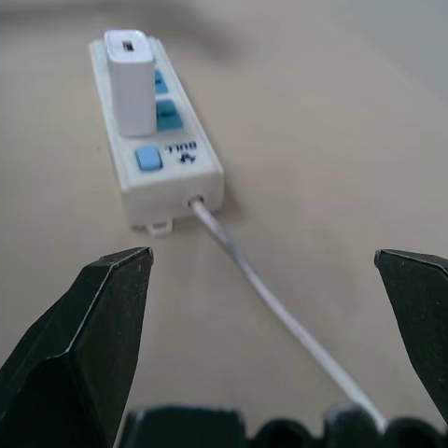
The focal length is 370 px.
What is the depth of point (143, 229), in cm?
23.0
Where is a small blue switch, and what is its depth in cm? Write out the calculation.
Position in the image: (147, 160)
Opposite edges: (137, 162), (160, 155)
Apparent span = sqrt((160 - 137)^2 + (162 - 155)^2) = 24 px
Actual span: about 1.4 cm
Distance from the camera = focal length * actual span / apparent span = 370 * 1.4 / 24 = 21.6 cm
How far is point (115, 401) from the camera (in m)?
0.071
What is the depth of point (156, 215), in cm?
22.1
